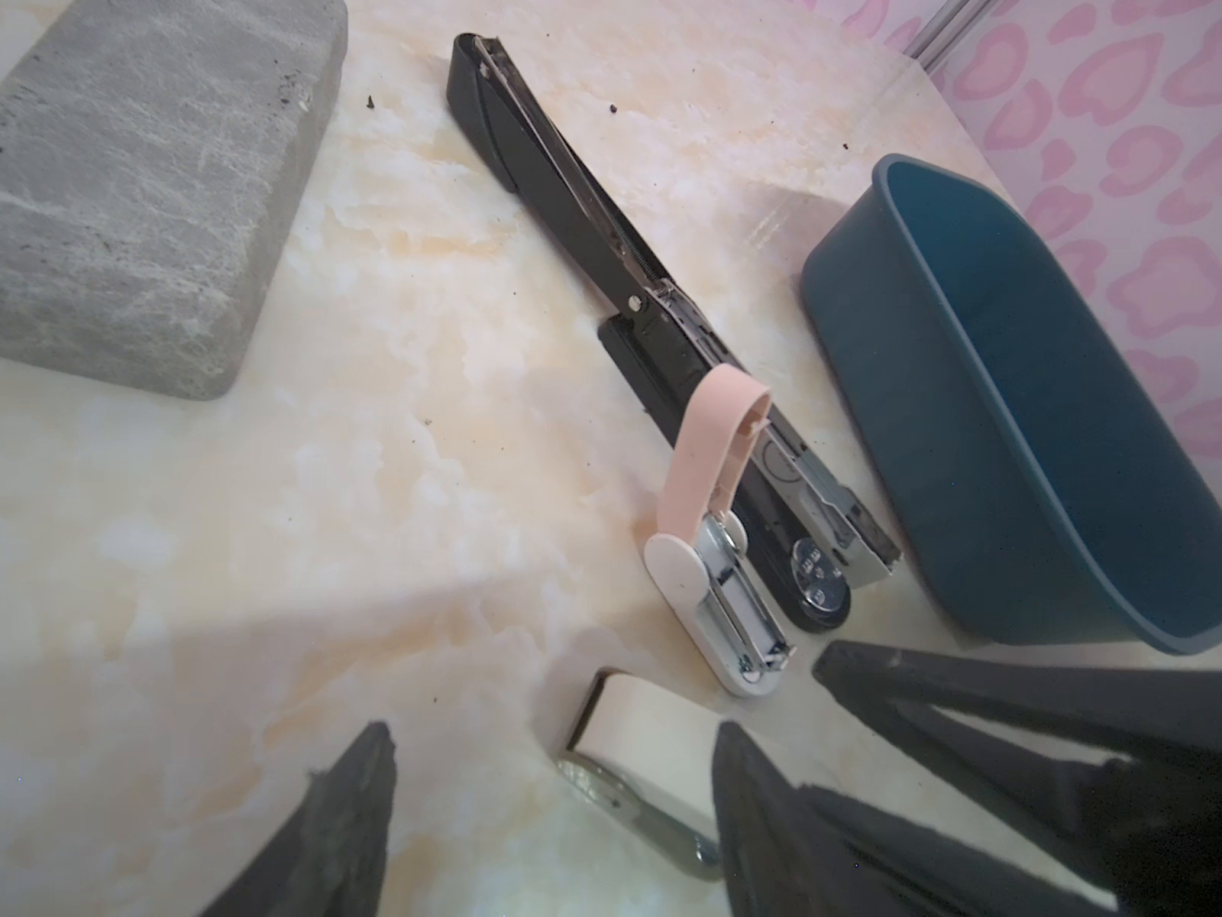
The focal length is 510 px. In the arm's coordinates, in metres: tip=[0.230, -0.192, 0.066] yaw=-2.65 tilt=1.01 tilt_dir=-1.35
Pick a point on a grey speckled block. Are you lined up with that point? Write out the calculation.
Grey speckled block: pixel (112, 182)
Going straight down, the gripper lands at: (459, 752)
Gap right in the image ≈ -0.109 m
Gap up in the image ≈ 0.122 m
Image right, in the arm's axes = (cos(yaw), sin(yaw)) = (cos(-2.65), sin(-2.65)) = (-0.882, -0.472)
Image up, in the arm's axes = (-sin(yaw), cos(yaw)) = (0.472, -0.882)
Move = gap right · image right + gap up · image up = -0.109 · (-0.882, -0.472) + 0.122 · (0.472, -0.882) = (0.154, -0.056) m
Goal = tip + move = (0.230, -0.192) + (0.154, -0.056) = (0.384, -0.248) m
Distance to move = √(0.154² + (-0.056)²) = 0.164 m
Lined up (within 0.02 m)? 0.164 ≥ 0.02, so no
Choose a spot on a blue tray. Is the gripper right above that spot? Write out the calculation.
Blue tray: pixel (1025, 398)
Going straight down, the gripper lands at: (459, 752)
Gap right in the image ≈ 0.343 m
Gap up in the image ≈ 0.181 m
Image right, in the arm's axes = (cos(yaw), sin(yaw)) = (cos(-2.65), sin(-2.65)) = (-0.882, -0.472)
Image up, in the arm's axes = (-sin(yaw), cos(yaw)) = (0.472, -0.882)
Move = gap right · image right + gap up · image up = 0.343 · (-0.882, -0.472) + 0.181 · (0.472, -0.882) = (-0.217, -0.322) m
Goal = tip + move = (0.230, -0.192) + (-0.217, -0.322) = (0.013, -0.514) m
Distance to move = √((-0.217)² + (-0.322)²) = 0.388 m
Lined up (within 0.02 m)? 0.388 ≥ 0.02, so no
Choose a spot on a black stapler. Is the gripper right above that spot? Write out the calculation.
Black stapler: pixel (573, 199)
Going straight down, the gripper lands at: (459, 752)
Gap right in the image ≈ 0.026 m
Gap up in the image ≈ 0.193 m
Image right, in the arm's axes = (cos(yaw), sin(yaw)) = (cos(-2.65), sin(-2.65)) = (-0.882, -0.472)
Image up, in the arm's axes = (-sin(yaw), cos(yaw)) = (0.472, -0.882)
Move = gap right · image right + gap up · image up = 0.026 · (-0.882, -0.472) + 0.193 · (0.472, -0.882) = (0.068, -0.182) m
Goal = tip + move = (0.230, -0.192) + (0.068, -0.182) = (0.298, -0.374) m
Distance to move = √(0.068² + (-0.182)²) = 0.194 m
Lined up (within 0.02 m)? 0.194 ≥ 0.02, so no
